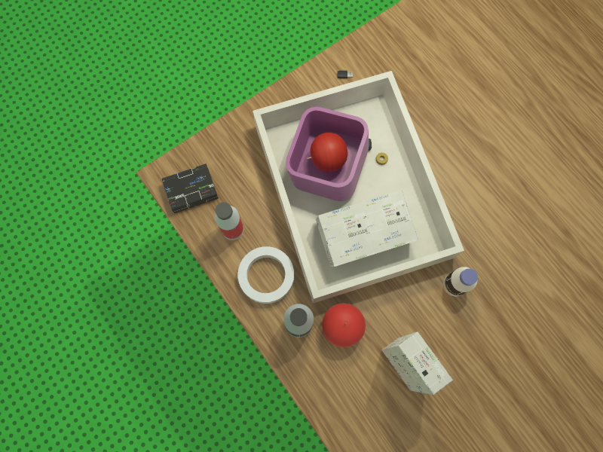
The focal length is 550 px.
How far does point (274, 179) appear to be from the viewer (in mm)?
1081

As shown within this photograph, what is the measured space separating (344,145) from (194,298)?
0.884 meters

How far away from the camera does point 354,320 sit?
100.3 centimetres

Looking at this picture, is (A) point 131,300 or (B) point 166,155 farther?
(A) point 131,300

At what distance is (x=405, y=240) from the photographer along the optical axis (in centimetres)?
104.6

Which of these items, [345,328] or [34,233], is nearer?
[345,328]

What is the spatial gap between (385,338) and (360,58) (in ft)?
2.023

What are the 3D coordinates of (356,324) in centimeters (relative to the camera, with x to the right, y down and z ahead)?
(10.0, 18.1, 100.2)

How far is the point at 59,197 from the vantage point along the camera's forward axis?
1.832 metres

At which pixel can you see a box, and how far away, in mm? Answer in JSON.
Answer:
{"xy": [417, 364], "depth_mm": 871}

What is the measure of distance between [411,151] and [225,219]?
41.2 cm

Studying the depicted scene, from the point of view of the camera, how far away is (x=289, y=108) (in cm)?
112.0

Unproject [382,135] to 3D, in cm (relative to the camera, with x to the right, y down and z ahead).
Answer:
(17.4, -19.3, 117.2)

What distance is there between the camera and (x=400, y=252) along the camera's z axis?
110.7 cm

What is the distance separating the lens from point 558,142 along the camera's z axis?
1.172 m

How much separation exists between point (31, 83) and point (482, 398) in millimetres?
1792

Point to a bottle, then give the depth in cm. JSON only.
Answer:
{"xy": [460, 281], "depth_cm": 100.8}

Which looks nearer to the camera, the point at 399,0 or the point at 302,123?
the point at 302,123

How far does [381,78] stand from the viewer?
1127 millimetres
